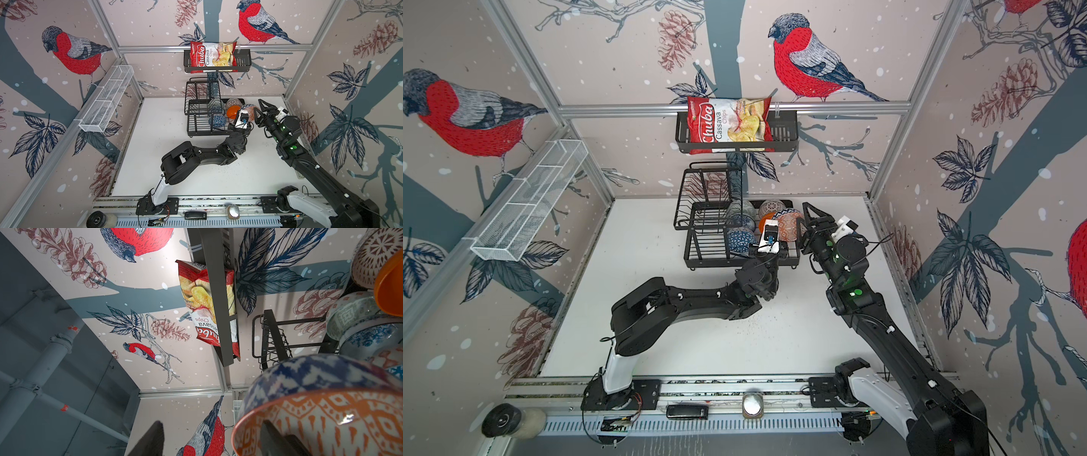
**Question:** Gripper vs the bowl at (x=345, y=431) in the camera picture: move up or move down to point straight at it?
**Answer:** down

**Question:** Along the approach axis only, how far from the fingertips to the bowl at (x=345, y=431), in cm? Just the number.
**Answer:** 2.3

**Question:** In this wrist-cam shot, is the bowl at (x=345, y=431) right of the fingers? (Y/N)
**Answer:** Y

